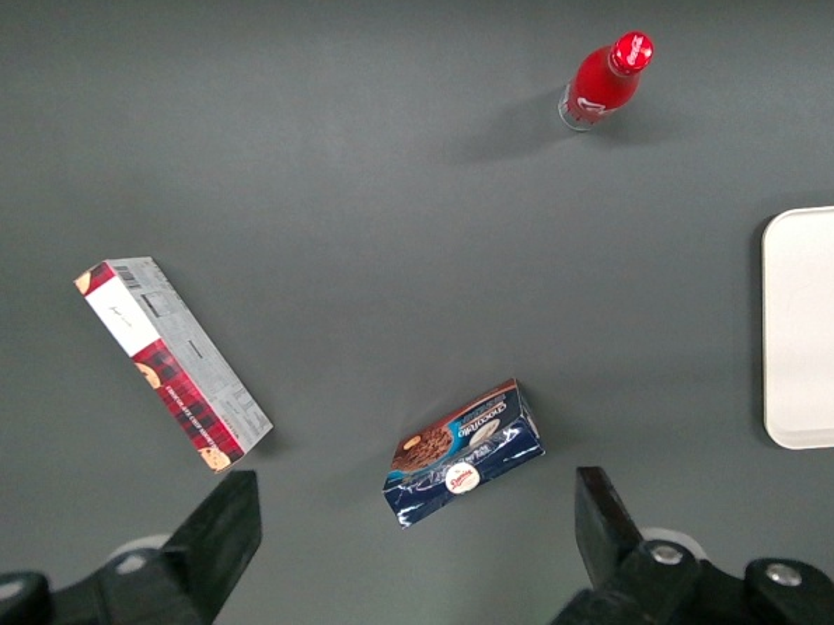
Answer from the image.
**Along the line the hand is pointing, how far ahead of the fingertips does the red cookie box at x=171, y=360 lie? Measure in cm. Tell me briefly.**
35.6 centimetres more.

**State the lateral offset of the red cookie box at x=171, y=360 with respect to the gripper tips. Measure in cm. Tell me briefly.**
Around 25.8 centimetres to the left.

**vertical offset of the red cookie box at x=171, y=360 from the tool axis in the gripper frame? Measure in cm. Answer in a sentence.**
It's 7.0 centimetres down.

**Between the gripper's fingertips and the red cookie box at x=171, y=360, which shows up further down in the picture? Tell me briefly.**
In the picture, the gripper's fingertips appear further down.

